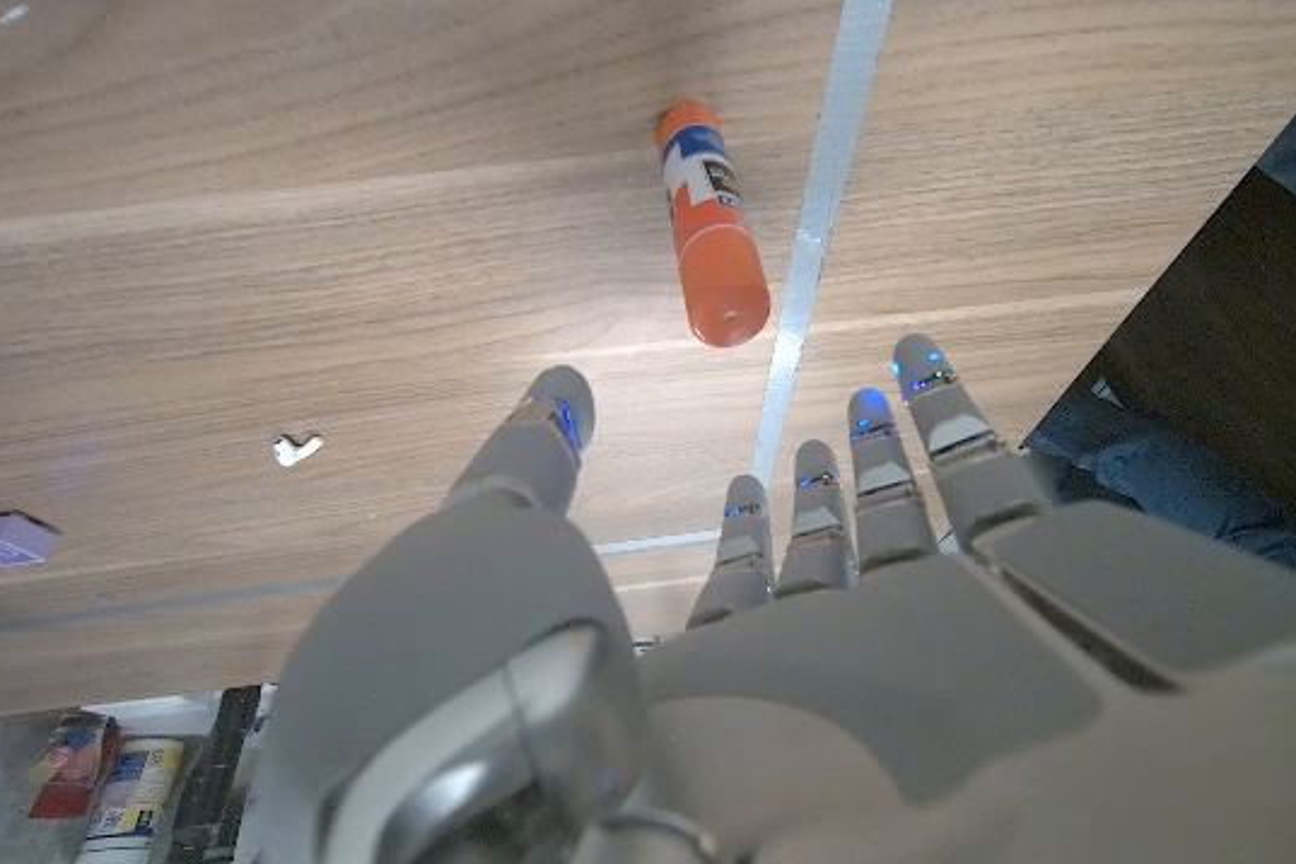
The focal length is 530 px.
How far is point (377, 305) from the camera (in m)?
0.278
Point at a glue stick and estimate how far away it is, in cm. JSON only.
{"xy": [720, 269], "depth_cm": 16.6}
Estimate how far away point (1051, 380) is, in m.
0.381
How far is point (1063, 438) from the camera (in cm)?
136.0
